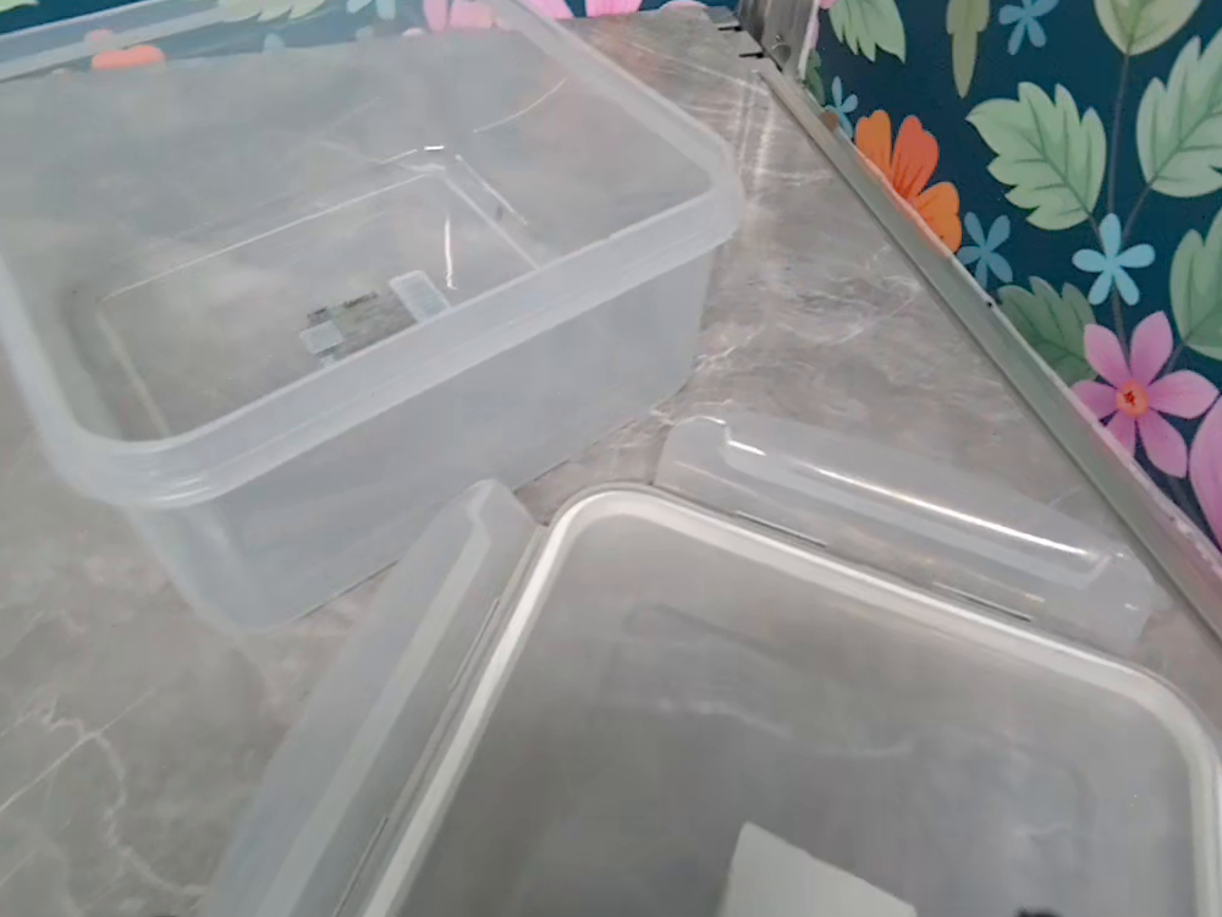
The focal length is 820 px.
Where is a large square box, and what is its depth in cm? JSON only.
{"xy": [334, 287], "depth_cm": 28.9}
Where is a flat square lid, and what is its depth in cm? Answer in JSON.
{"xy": [765, 797], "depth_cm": 19.0}
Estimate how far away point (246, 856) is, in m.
0.18
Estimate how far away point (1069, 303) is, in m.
0.34
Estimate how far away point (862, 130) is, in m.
0.43
